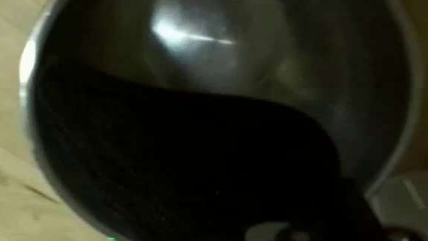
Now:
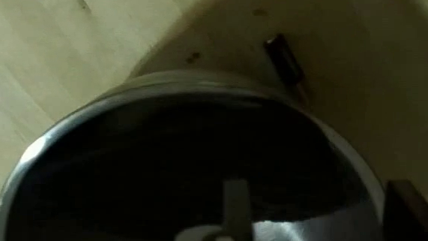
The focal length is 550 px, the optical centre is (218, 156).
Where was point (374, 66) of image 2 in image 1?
out of view
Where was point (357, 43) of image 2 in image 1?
out of view
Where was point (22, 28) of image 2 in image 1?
out of view
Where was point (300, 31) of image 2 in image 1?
out of view
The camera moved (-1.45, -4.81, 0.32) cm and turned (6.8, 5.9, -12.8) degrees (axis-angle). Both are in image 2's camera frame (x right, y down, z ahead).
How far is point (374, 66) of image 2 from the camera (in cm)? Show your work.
Same point in image 1: out of view, so can't triangulate
Depth ≈ 36.6 cm
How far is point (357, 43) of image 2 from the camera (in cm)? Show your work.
Same point in image 1: out of view, so can't triangulate
Depth ≈ 35.9 cm
